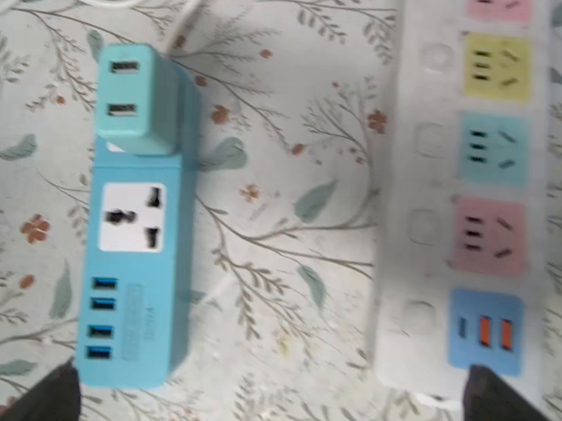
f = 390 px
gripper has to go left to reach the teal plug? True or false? True
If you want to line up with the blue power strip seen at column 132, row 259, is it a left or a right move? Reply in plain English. Left for the blue power strip seen at column 132, row 259.
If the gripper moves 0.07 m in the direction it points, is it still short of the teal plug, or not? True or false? True
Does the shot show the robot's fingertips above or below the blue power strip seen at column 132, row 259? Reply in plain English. In the shot, the robot's fingertips are below the blue power strip seen at column 132, row 259.
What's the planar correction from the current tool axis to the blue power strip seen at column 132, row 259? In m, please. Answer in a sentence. It's 0.071 m to the left and 0.044 m down.
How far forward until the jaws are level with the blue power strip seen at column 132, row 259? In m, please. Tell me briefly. Close to 0.098 m.
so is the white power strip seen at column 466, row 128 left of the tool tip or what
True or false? False
